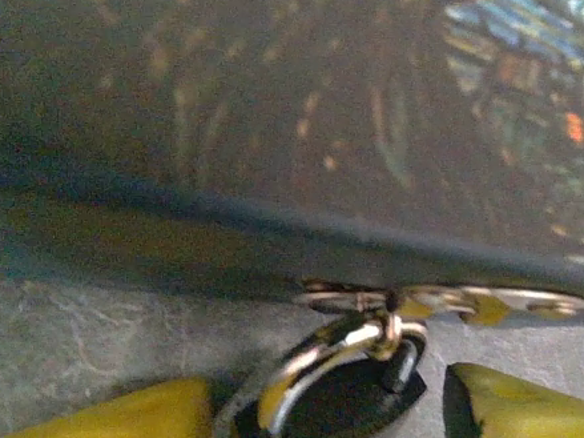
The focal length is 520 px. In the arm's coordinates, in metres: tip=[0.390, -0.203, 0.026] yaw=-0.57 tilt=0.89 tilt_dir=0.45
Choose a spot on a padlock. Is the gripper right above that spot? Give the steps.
Padlock: at (329, 410)
Spot straight below the gripper: (334, 393)
Offset right in the image ≈ -0.010 m
Offset up in the image ≈ -0.001 m
Image right, in the arm's axes = (cos(yaw), sin(yaw)) = (cos(-0.57), sin(-0.57)) = (0.842, -0.540)
Image up, in the arm's axes = (-sin(yaw), cos(yaw)) = (0.540, 0.842)
Move = offset right · image right + offset up · image up = -0.010 · (0.842, -0.540) + (-0.001) · (0.540, 0.842) = (-0.009, 0.005) m
Goal = tip + move = (0.390, -0.203) + (-0.009, 0.005) = (0.381, -0.198) m
Length of the move = √((-0.009)² + 0.005²) = 0.010 m
Lined up (within 0.02 m)? 0.010 < 0.02, so yes
